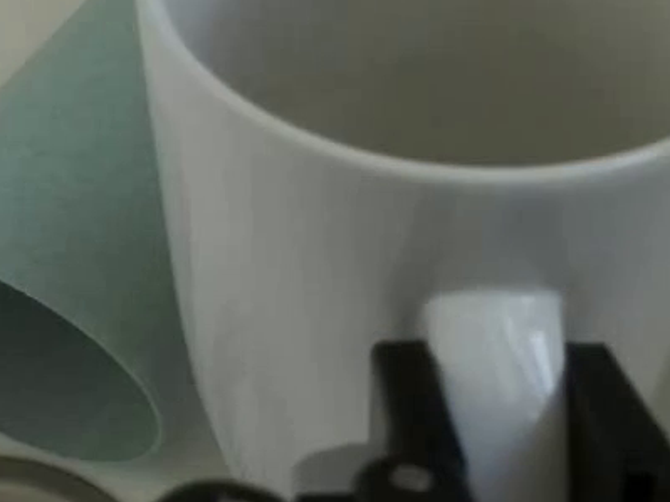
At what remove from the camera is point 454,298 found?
0.522 ft

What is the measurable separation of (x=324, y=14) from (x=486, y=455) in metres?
0.089

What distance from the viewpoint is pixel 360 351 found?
16.9 centimetres

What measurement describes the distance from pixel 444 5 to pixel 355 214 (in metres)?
0.069

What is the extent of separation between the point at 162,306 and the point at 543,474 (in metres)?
0.128

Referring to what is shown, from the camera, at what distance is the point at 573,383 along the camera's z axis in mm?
158

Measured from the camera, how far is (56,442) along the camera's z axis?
0.310 m

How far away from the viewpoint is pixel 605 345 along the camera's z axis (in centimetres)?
16.6

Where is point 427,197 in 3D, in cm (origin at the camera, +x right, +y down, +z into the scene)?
(1.1, -0.6, 14.8)

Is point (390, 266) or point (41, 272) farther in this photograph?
point (41, 272)

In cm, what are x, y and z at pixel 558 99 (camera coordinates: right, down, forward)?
(3.8, -2.6, 21.4)

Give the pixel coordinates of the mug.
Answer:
(282, 225)

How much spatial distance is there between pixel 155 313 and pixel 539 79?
9.7 cm

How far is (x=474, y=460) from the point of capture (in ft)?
0.485

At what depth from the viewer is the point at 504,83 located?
0.216 m

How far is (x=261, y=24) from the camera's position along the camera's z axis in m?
0.201

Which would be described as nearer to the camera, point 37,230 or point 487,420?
point 487,420
